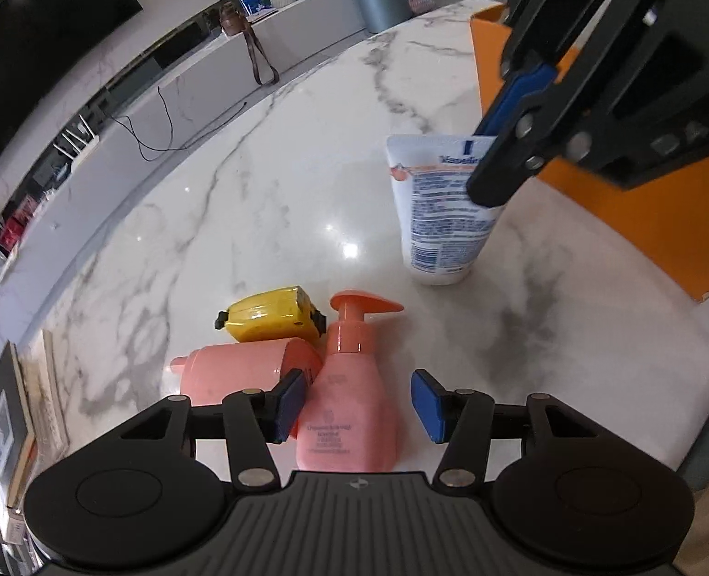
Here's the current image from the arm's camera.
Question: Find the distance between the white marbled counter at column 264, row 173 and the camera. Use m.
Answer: 0.319 m

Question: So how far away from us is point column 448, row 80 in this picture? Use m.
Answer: 0.312 m

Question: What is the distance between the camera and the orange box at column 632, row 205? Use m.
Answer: 0.153 m

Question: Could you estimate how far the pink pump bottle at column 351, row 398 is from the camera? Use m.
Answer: 0.149 m

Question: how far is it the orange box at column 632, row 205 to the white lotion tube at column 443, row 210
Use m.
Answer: 0.133 m

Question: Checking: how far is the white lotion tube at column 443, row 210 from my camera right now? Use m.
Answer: 0.139 m

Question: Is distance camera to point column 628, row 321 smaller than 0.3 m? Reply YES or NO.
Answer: YES

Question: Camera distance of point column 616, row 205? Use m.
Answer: 0.167 m

